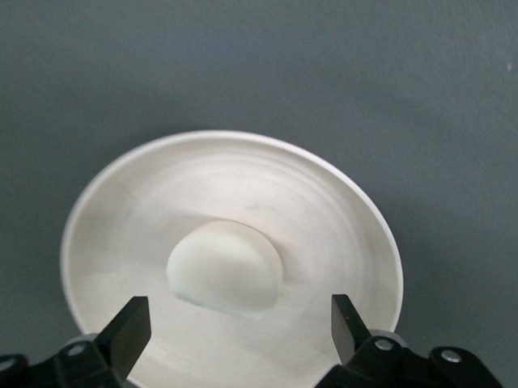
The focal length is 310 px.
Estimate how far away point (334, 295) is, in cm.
14.6
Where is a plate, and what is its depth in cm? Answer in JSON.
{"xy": [340, 210], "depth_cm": 17.9}
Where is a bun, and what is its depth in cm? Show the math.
Location: (225, 269)
Endpoints: (172, 250), (282, 282)
Apparent size = √((282 − 172)² + (282 − 250)²) = 115 px
Actual size ≈ 7.0 cm
Distance from the camera = focal length × actual size ÷ apparent size = 310 × 7.0 ÷ 115 = 18.9 cm
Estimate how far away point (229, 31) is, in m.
0.162
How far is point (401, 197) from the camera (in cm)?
18.7
